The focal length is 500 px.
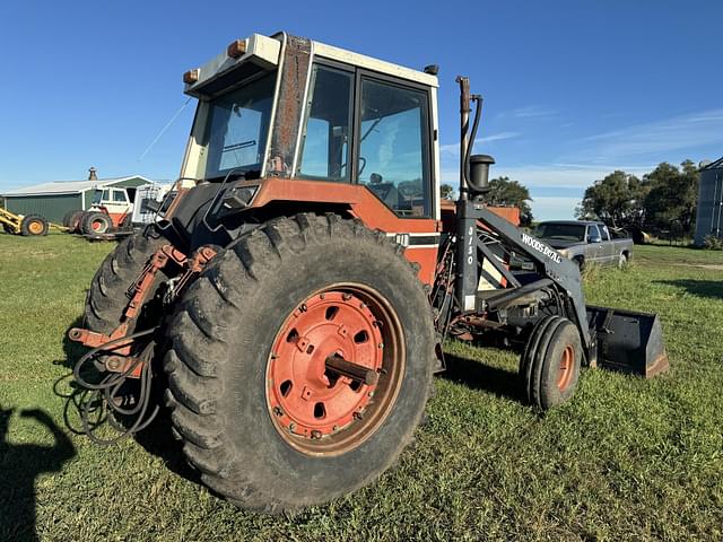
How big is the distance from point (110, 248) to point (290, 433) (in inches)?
731

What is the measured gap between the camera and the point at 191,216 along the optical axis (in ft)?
11.7

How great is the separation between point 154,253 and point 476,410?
9.08ft

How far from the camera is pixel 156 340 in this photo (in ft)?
10.2

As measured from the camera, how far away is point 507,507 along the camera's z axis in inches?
110

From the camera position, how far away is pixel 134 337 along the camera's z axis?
9.42ft

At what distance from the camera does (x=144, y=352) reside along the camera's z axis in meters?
2.88

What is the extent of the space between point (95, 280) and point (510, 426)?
3283 millimetres

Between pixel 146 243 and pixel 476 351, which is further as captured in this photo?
pixel 476 351

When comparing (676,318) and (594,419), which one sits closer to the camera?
(594,419)

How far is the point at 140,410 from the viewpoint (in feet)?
9.18

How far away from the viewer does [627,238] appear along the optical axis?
15.4m

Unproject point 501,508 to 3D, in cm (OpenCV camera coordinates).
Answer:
(78, 132, 279)

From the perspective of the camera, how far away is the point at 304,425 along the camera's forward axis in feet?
9.45

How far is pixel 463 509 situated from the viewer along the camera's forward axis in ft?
9.02

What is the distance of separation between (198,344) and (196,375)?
0.46 ft

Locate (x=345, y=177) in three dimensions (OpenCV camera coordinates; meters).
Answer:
(-0.11, -0.64, 3.46)

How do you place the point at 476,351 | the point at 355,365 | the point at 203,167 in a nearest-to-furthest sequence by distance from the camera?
the point at 355,365
the point at 203,167
the point at 476,351

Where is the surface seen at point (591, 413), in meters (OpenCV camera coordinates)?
(1.85, 1.15, 4.04)

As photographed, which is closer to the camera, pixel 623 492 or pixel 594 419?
pixel 623 492

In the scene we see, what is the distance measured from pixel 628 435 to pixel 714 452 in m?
0.53

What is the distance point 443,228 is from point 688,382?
2875 millimetres

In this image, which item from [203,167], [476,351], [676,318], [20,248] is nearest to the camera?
[203,167]
